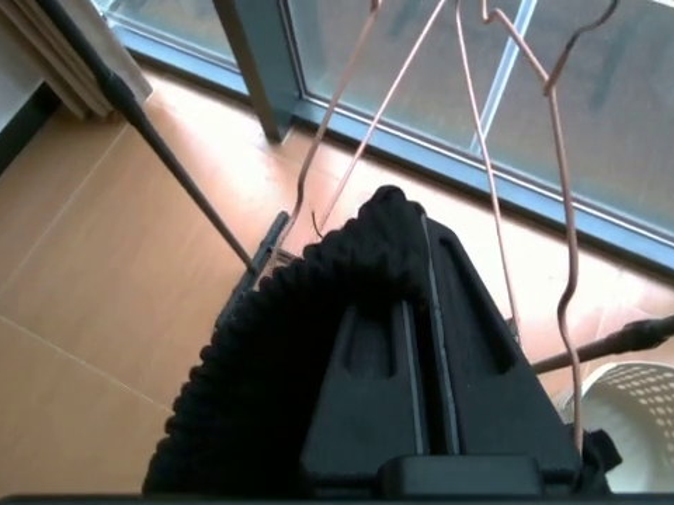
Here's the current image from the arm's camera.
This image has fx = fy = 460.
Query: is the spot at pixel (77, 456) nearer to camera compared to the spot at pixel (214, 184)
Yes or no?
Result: Yes
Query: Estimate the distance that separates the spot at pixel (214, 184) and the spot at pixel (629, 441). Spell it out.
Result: Five feet
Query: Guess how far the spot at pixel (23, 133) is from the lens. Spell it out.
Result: Five feet
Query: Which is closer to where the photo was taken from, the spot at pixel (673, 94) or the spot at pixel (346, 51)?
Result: The spot at pixel (673, 94)
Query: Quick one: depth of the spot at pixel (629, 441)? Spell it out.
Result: Four feet
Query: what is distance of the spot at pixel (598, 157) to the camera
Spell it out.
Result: Four feet
